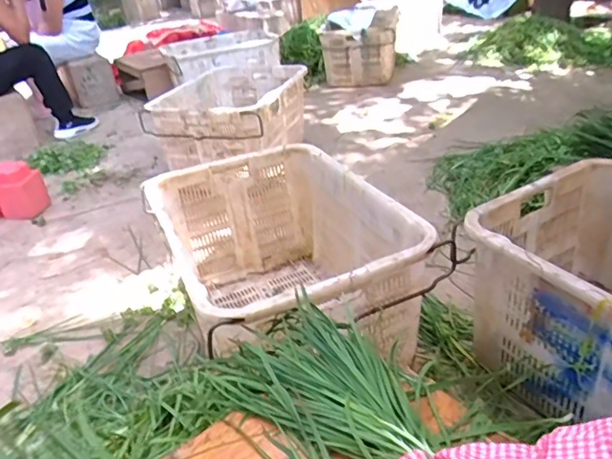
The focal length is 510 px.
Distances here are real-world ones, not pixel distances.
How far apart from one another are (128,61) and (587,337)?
2.50 m

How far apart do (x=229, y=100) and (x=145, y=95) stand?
783 millimetres

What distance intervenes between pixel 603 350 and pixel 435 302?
0.52 metres

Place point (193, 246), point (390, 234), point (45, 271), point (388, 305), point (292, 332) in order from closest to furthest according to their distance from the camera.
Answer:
point (292, 332), point (388, 305), point (390, 234), point (193, 246), point (45, 271)

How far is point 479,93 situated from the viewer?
237.4 cm

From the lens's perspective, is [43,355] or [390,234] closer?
[390,234]

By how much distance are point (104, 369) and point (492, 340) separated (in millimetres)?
842

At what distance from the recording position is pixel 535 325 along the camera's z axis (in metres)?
0.87

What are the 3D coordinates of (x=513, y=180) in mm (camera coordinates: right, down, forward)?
(611, -143, 1501)

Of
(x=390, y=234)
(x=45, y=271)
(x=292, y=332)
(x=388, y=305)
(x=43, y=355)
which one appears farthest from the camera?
(x=45, y=271)

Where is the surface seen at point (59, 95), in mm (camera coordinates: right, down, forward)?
(-1129, -612, 2332)

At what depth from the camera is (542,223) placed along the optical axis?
3.462 ft

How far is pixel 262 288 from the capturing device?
1.36m

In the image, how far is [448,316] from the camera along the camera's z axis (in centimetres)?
120.1

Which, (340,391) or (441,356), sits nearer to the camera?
(340,391)

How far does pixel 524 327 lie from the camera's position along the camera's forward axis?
0.90 metres

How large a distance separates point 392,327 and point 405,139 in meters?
1.26

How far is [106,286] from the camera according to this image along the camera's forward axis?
1.43 meters

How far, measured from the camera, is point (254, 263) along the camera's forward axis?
142.7cm

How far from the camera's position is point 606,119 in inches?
49.62

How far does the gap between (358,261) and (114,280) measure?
28.15 inches

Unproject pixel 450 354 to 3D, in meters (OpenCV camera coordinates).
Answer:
(0.308, 0.267, 1.086)
